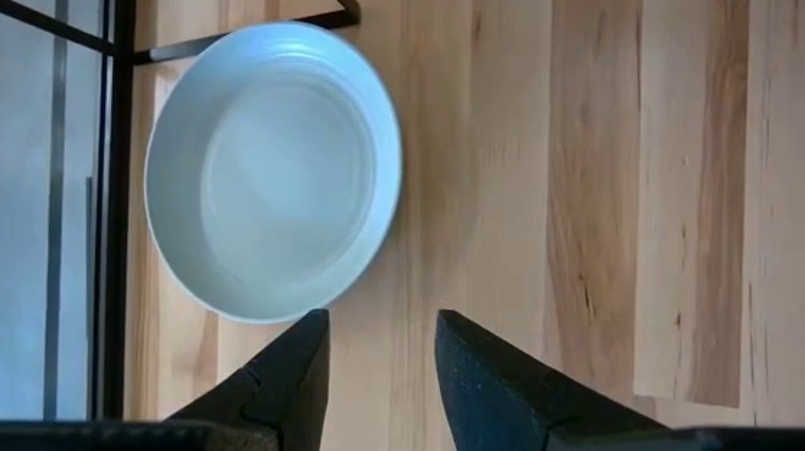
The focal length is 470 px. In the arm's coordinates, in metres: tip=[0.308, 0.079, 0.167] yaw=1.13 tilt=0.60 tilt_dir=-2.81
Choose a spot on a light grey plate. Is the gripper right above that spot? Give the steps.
Light grey plate: at (271, 169)
Going straight down, the gripper lands at: (497, 301)
Error right in the picture ≈ -0.148 m
Error up in the picture ≈ 0.091 m
Picture right, in the arm's axes = (cos(yaw), sin(yaw)) = (cos(1.13), sin(1.13)) = (0.427, 0.904)
Picture up, in the arm's axes = (-sin(yaw), cos(yaw)) = (-0.904, 0.427)
Move = error right · picture right + error up · picture up = -0.148 · (0.427, 0.904) + 0.091 · (-0.904, 0.427) = (-0.145, -0.095) m
Goal = tip + move = (0.308, 0.079) + (-0.145, -0.095) = (0.163, -0.016) m
Length of the move = √((-0.145)² + (-0.095)²) = 0.173 m
Lined up (within 0.02 m)? 0.173 ≥ 0.02, so no
